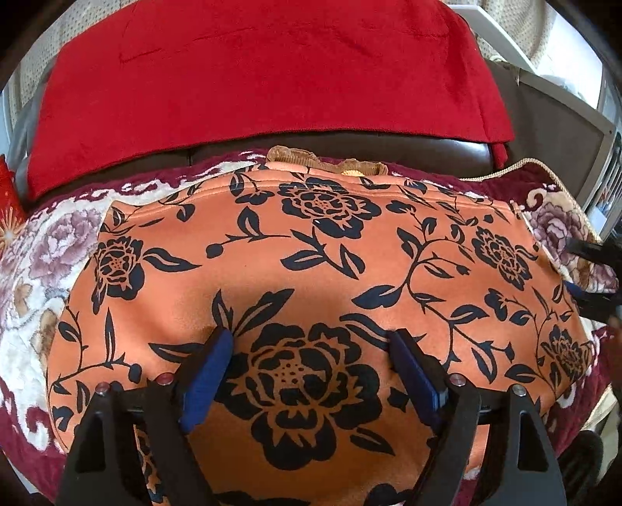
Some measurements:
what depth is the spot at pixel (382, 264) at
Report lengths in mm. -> 142 mm.
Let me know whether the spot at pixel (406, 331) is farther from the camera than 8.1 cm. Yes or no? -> Yes.
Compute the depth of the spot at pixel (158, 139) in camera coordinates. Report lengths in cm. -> 29.6 cm.
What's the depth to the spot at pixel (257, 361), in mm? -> 98 mm.
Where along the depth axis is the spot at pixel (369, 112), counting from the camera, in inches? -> 12.8 in.
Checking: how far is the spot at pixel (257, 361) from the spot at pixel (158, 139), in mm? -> 394 mm.
